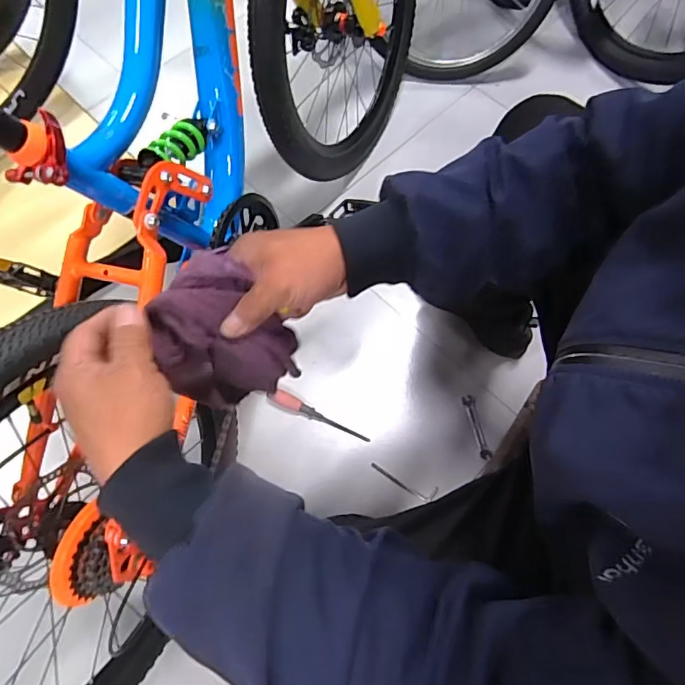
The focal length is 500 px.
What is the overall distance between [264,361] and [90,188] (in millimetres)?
246

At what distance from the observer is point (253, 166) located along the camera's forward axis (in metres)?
1.159

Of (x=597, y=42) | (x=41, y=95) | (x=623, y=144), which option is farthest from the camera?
(x=597, y=42)

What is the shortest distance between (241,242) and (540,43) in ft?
4.139

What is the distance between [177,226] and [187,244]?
32mm

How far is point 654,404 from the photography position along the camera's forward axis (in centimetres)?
26.0

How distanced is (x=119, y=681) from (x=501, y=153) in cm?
75.6

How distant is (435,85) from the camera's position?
1238 mm

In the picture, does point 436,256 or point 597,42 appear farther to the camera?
point 597,42

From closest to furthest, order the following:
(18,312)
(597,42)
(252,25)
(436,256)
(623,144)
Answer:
(623,144) → (436,256) → (252,25) → (18,312) → (597,42)

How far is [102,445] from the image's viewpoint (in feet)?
1.031

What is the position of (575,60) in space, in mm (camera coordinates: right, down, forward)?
(573, -693, 1231)

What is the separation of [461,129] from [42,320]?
1.043 m

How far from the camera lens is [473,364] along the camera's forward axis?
952 millimetres

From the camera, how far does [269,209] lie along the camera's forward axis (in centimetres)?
69.0

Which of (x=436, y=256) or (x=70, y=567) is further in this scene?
(x=70, y=567)

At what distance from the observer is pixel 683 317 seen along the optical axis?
0.272 m

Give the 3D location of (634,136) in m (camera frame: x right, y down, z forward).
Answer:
(0.200, -0.141, 0.343)

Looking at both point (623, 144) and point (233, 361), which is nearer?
point (623, 144)

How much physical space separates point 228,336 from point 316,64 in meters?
0.754

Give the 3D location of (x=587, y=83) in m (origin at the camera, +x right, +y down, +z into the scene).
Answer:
(0.575, -0.609, 1.176)

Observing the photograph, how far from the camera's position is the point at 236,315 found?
1.317ft

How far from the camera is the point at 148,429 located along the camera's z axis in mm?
323
